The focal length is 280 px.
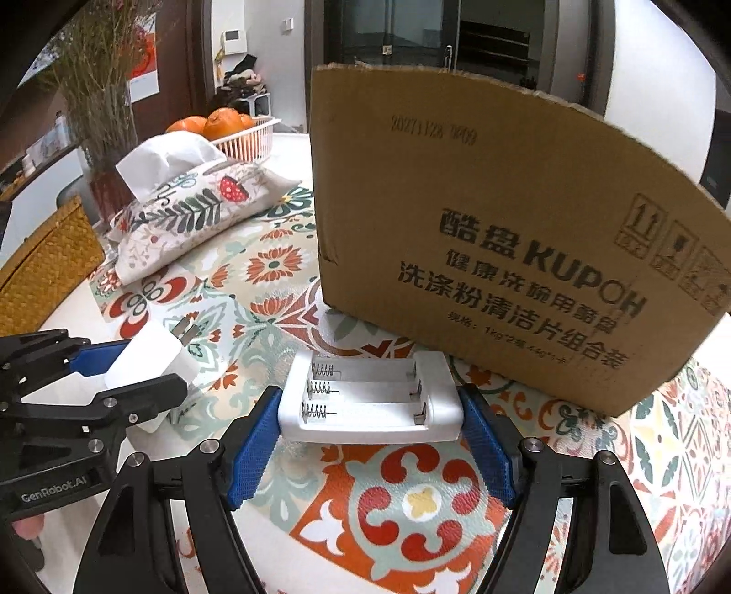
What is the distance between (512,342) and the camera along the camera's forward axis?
0.435ft

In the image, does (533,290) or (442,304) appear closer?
(533,290)

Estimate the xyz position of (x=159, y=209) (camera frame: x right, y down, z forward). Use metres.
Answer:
(-0.201, -0.101, 0.201)

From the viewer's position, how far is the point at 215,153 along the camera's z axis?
0.809ft

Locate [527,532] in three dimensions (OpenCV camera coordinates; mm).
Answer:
(33, 46, 39)

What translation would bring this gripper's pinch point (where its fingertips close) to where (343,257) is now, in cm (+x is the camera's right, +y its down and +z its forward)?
(-1.5, -6.8, 2.1)

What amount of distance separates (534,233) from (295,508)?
160 millimetres

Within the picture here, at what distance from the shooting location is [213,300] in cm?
19.9

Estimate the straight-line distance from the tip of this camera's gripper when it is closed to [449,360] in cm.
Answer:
6.4

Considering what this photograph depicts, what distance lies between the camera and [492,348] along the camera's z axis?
0.143 meters

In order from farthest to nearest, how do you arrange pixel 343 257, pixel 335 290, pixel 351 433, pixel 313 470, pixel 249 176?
pixel 249 176 > pixel 335 290 > pixel 343 257 > pixel 313 470 > pixel 351 433

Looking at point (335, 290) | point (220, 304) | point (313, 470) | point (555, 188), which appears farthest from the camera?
point (220, 304)

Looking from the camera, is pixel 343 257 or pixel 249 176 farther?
pixel 249 176

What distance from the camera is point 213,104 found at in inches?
47.92

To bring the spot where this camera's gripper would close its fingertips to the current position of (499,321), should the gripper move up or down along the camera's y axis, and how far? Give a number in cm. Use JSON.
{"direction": "up", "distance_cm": 3.3}

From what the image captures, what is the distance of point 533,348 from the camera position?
128 millimetres

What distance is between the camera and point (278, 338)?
17.9 cm

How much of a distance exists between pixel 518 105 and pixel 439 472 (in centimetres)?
15.9

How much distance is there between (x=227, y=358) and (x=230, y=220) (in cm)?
16.6

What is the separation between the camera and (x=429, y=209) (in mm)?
106

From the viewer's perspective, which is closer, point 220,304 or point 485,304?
point 485,304

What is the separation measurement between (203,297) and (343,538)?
19.8cm

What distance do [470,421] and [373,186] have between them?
0.331 ft

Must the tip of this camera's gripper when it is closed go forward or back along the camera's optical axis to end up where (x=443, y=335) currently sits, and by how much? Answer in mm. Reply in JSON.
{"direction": "forward", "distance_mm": 26}

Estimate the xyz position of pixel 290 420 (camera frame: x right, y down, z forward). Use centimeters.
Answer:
(-2.9, 3.9, 9.7)

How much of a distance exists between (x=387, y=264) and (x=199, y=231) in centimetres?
20.3

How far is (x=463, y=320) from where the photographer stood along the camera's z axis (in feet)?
0.460
